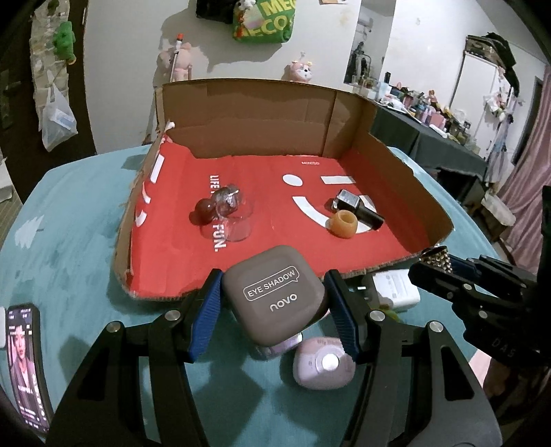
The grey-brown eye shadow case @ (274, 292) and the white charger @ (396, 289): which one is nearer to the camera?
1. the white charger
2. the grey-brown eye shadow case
2. the grey-brown eye shadow case
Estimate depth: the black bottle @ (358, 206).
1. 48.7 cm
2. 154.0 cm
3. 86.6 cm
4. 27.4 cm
4. 27.4 cm
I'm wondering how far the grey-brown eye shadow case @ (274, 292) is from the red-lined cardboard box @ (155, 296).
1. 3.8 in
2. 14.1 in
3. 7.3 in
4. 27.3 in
1. 3.8 in
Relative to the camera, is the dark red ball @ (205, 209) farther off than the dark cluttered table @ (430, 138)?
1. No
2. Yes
1. No
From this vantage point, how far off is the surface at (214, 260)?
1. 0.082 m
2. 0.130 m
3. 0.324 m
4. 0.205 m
4. 0.205 m
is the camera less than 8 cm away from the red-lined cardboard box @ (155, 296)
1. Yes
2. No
2. No
